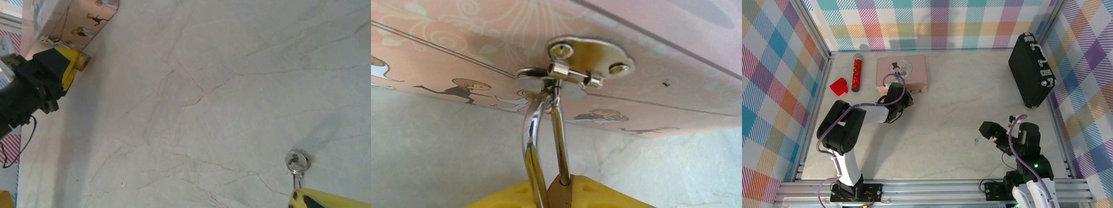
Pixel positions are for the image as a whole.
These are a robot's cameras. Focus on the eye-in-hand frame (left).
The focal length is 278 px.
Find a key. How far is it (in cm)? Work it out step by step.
Location: (295, 164)
Endpoints: (289, 170), (310, 164)
Span in pixels = √((310 - 289)² + (170 - 164)²) = 22 px
Actual span ≈ 1.4 cm
Distance = focal length × actual span / span in pixels = 278 × 1.4 / 22 = 17.7 cm
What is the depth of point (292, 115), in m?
0.201
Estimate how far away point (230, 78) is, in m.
0.249
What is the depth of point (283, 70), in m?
0.211
